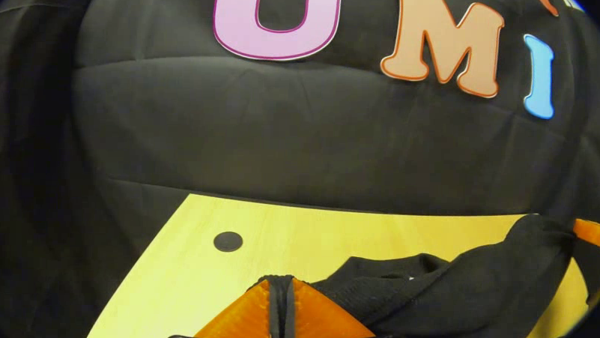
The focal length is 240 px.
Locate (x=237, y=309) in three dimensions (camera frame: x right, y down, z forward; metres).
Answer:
(-0.029, 0.077, 0.093)

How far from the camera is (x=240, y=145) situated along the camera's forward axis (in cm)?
47.4

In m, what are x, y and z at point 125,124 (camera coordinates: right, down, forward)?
(-0.417, -0.124, 0.448)

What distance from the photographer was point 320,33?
0.38 meters

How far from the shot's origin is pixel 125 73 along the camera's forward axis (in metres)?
0.40

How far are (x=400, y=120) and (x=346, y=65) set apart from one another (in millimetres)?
162

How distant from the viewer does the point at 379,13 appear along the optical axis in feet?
1.14

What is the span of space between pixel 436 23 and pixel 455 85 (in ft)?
0.51

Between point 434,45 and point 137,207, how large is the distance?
871mm

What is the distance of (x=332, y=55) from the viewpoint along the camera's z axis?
15.48 inches

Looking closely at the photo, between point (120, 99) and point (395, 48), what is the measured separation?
61.8 centimetres

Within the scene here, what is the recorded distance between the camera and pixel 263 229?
1.359 ft

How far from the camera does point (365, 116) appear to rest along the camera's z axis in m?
0.44

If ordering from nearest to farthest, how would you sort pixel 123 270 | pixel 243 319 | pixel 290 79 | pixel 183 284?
pixel 243 319 → pixel 183 284 → pixel 290 79 → pixel 123 270

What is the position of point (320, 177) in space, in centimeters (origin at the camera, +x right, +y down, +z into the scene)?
(4.4, 2.2, 50.6)

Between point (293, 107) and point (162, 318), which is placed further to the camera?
point (293, 107)

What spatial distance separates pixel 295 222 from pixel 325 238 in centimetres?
7.0

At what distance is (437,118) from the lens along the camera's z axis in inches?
17.02

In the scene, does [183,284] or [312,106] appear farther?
[312,106]

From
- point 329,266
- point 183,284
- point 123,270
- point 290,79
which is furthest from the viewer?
point 123,270

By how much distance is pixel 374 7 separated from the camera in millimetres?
342

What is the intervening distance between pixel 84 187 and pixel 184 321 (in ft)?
2.02
